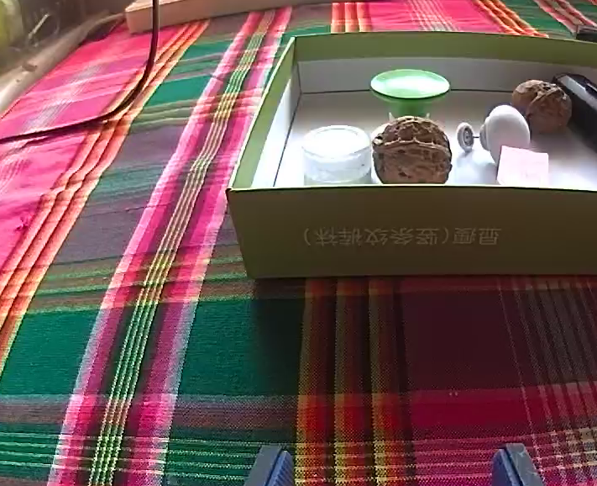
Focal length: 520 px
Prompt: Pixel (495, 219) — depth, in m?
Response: 0.143 metres

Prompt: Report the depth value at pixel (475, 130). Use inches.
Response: 9.1 inches

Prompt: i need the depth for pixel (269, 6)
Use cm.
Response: 44.6 centimetres

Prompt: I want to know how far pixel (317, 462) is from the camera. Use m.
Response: 0.123 metres

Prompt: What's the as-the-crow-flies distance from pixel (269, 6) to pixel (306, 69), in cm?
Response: 22.1 centimetres

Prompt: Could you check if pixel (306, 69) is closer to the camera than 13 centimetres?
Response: No

